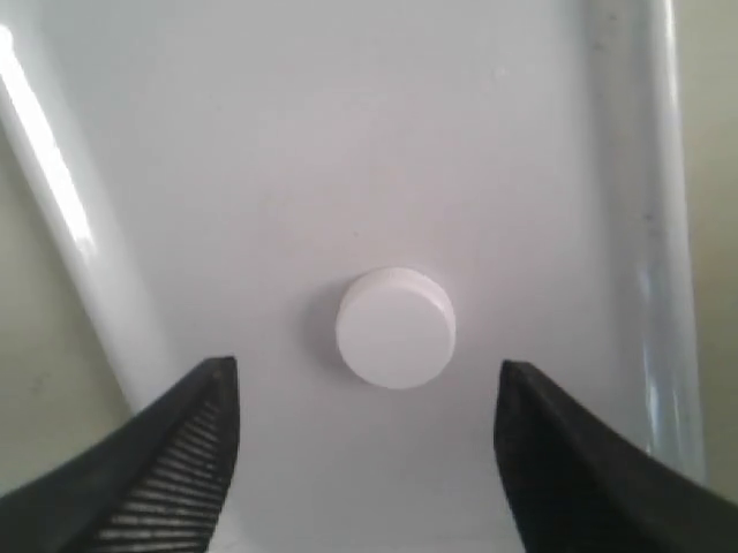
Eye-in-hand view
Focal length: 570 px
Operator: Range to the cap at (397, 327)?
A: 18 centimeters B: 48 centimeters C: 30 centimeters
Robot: A
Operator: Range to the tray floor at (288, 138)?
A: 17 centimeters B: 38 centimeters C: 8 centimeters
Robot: A
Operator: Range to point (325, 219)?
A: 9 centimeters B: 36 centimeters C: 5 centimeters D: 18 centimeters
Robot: D
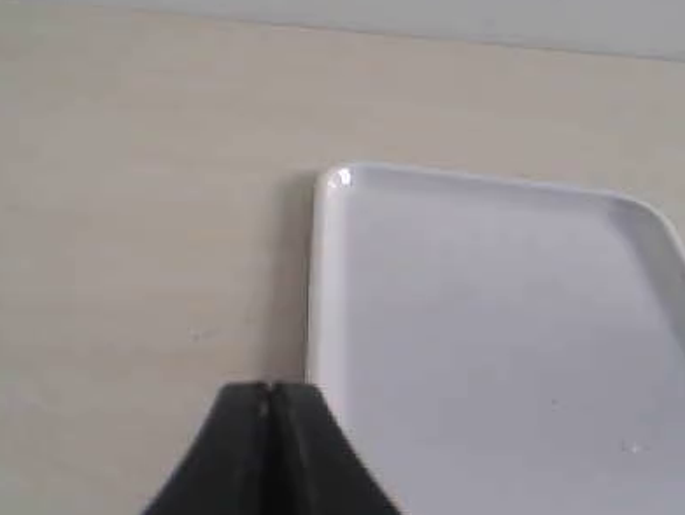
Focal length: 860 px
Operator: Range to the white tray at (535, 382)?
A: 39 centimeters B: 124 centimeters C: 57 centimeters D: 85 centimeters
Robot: A
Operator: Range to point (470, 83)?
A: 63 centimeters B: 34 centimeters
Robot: A
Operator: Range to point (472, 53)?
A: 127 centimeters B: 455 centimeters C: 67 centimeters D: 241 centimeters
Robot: C
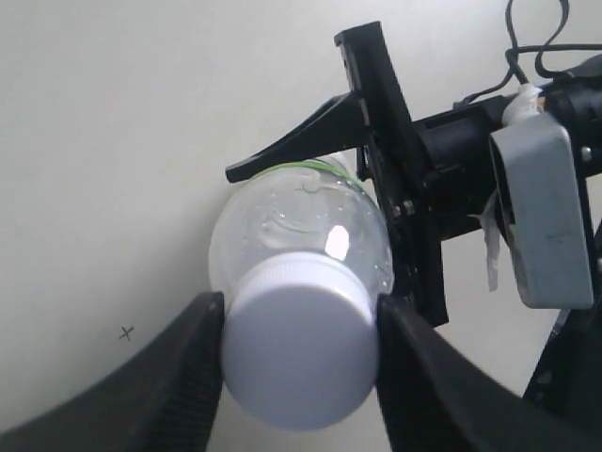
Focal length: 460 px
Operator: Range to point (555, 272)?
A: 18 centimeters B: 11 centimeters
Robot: A
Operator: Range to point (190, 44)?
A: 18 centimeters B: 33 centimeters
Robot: B
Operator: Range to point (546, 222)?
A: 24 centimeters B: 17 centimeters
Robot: B
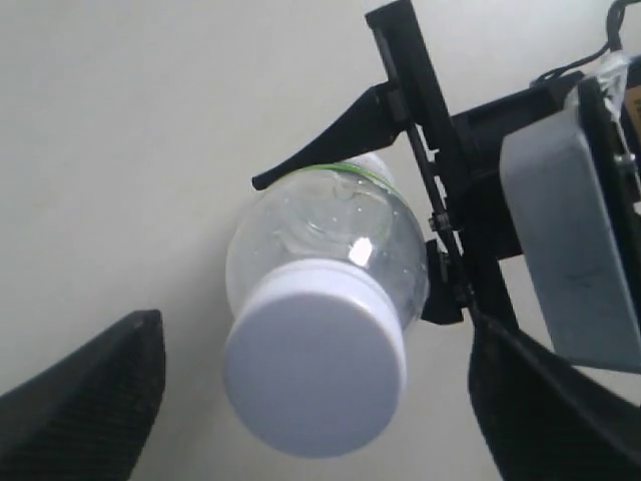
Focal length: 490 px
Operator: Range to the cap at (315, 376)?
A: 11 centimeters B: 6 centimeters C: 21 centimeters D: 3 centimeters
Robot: A
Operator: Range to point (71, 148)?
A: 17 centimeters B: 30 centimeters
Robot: B
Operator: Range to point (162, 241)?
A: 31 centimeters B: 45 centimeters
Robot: A
